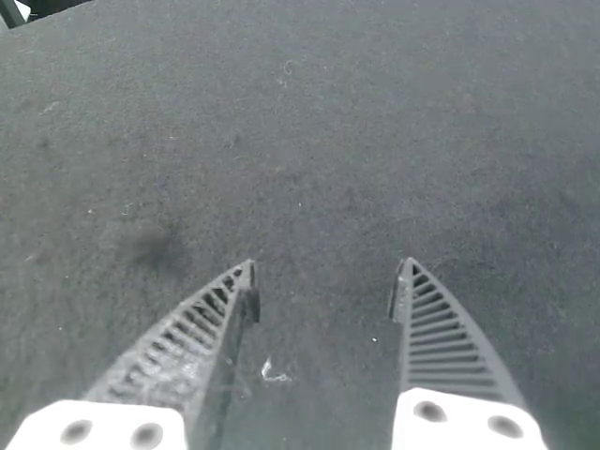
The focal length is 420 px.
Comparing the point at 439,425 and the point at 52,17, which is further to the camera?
the point at 52,17

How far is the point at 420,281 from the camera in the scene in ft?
0.421

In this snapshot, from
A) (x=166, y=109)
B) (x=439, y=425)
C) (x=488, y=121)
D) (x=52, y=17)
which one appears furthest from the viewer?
(x=52, y=17)

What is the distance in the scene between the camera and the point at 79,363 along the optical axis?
0.205 meters

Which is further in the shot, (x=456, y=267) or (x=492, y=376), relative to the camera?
(x=456, y=267)

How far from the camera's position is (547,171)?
22.1cm

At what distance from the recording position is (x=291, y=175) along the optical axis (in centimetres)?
24.1

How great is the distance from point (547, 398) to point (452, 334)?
0.103 meters

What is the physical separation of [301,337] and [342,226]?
6.1 cm

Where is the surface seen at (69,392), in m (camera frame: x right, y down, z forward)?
(-0.105, 0.080, 0.198)

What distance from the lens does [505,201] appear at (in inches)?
8.49

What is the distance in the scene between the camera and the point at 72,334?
0.696 feet

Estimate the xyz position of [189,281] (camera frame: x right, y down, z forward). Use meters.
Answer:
(-0.054, 0.032, 0.217)

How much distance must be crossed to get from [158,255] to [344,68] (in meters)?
0.164

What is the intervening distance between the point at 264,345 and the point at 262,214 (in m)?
0.070

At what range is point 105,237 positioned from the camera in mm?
238

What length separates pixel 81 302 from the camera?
0.220m

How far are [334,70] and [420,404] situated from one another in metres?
0.234

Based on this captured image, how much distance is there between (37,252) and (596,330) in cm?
28.0

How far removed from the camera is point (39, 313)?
220 mm

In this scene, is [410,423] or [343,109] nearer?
[410,423]

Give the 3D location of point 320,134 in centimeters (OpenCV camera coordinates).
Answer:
(1.5, -5.0, 25.2)

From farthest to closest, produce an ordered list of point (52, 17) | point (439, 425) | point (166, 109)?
point (52, 17)
point (166, 109)
point (439, 425)
